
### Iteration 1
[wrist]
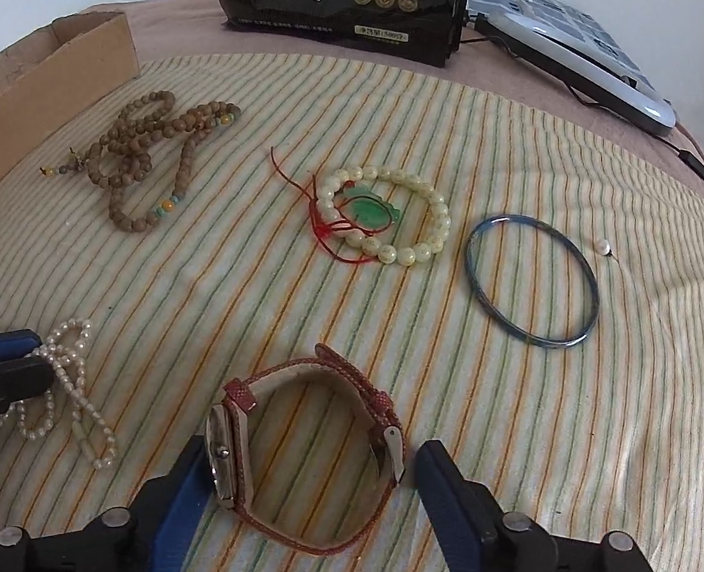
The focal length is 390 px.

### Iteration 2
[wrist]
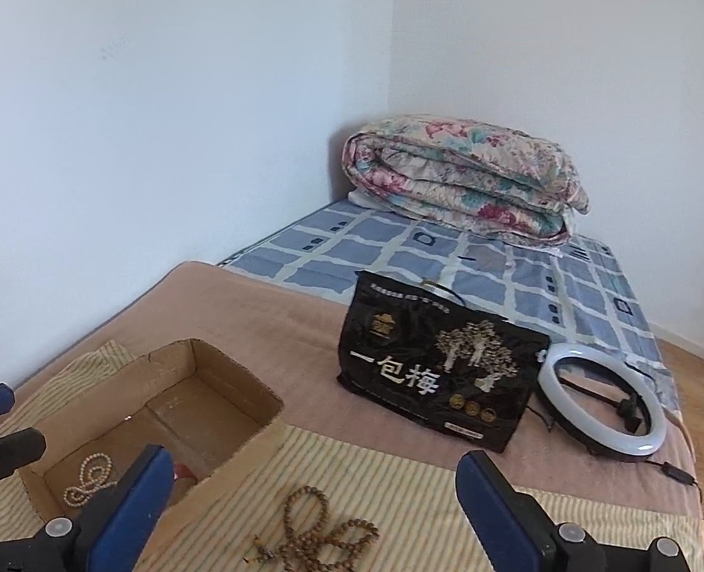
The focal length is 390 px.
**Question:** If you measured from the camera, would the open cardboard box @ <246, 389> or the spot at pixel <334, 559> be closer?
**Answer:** The spot at pixel <334, 559>, it seems.

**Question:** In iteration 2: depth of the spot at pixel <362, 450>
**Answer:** Estimated at 0.391m.

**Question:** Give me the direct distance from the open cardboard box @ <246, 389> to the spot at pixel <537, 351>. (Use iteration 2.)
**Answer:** About 0.321m apart.

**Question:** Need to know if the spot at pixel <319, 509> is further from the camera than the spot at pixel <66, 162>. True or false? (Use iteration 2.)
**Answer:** False

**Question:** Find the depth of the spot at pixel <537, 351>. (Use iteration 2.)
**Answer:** Roughly 0.375m.

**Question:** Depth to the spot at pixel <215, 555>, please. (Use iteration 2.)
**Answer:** Approximately 0.264m.

